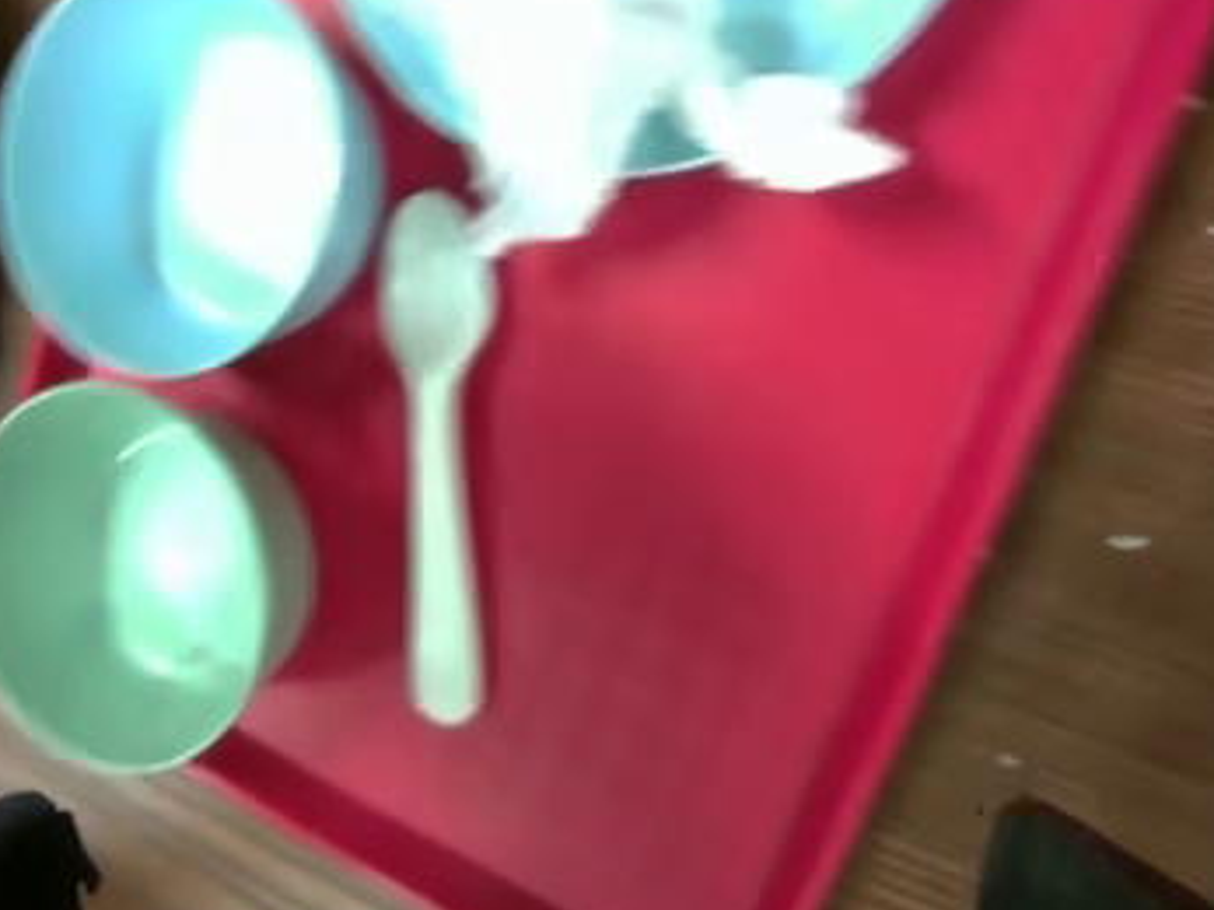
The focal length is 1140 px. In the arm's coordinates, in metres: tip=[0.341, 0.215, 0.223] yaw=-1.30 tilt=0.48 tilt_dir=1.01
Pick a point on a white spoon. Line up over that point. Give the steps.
White spoon: at (435, 509)
Spot straight below the gripper: (807, 503)
Error right in the picture ≈ -0.107 m
Error up in the picture ≈ -0.007 m
Picture right, in the arm's axes = (cos(yaw), sin(yaw)) = (cos(-1.30), sin(-1.30)) = (0.267, -0.964)
Picture up, in the arm's axes = (-sin(yaw), cos(yaw)) = (0.964, 0.267)
Move = error right × picture right + error up × picture up = -0.107 × (0.267, -0.964) + (-0.007) × (0.964, 0.267) = (-0.035, 0.101) m
New position = tip + move = (0.341, 0.215) + (-0.035, 0.101) = (0.306, 0.316) m
Length of the move = √((-0.035)² + 0.101²) = 0.107 m
Lined up already (within 0.02 m)? 0.107 ≥ 0.02, so no
